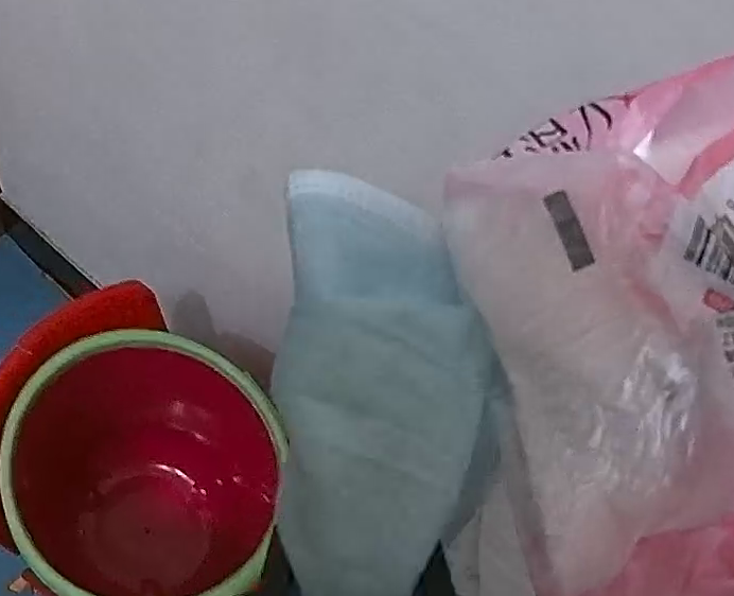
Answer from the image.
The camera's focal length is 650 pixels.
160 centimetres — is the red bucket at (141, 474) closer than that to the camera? Yes.
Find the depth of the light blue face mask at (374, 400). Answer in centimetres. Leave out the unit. 11.7
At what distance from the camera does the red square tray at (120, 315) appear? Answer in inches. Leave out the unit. 23.9
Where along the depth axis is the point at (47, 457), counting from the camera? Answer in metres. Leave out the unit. 0.575
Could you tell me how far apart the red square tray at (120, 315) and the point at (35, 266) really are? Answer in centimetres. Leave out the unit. 64.0
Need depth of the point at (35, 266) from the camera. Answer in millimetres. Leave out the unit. 1115
